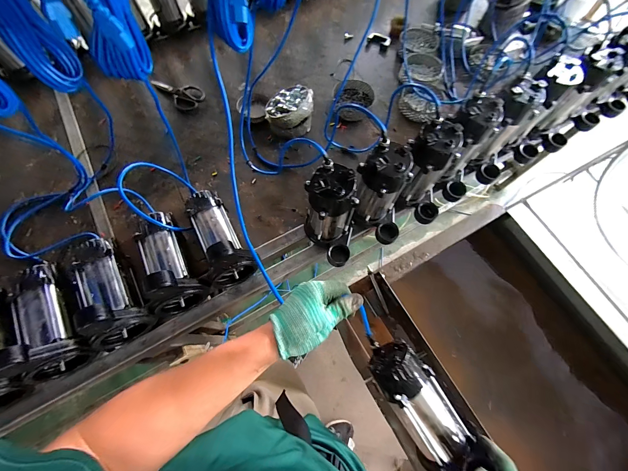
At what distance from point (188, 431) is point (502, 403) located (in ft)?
2.724

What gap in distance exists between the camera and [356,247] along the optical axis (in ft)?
4.886

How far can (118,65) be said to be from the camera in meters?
0.426

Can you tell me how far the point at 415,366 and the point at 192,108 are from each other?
95.4cm

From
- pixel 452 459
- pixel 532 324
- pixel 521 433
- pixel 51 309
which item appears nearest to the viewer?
pixel 452 459

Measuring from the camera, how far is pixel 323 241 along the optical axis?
0.685m

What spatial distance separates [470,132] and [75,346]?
92.6cm

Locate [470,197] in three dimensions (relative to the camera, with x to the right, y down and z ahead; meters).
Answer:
(0.832, -0.202, 1.432)

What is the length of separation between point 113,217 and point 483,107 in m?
0.945

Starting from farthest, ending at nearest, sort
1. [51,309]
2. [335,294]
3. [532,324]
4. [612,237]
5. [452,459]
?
[612,237] → [532,324] → [51,309] → [452,459] → [335,294]

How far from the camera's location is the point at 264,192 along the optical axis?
770 millimetres

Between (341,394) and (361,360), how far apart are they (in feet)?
2.774

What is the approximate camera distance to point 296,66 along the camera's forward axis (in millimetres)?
947

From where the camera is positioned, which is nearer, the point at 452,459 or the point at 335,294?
the point at 335,294

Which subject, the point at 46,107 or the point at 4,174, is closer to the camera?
the point at 4,174

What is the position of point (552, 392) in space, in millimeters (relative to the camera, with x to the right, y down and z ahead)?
(659, 434, 745)

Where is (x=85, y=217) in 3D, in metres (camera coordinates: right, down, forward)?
(-0.614, -0.049, 0.724)

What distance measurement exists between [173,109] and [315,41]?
1.877ft

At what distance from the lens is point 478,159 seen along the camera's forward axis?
774 mm

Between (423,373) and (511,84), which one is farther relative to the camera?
(511,84)

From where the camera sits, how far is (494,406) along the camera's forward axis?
2.380 feet

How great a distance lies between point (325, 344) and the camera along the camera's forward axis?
1342 mm

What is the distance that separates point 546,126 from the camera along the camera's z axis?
0.795 metres
